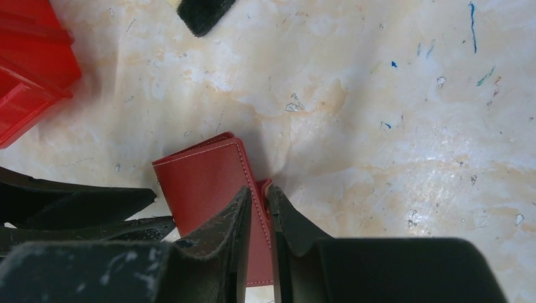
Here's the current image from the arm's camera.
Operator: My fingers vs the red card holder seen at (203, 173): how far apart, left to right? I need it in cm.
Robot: left: 4.0 cm
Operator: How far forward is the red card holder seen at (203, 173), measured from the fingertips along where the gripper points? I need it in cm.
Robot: 2.9 cm
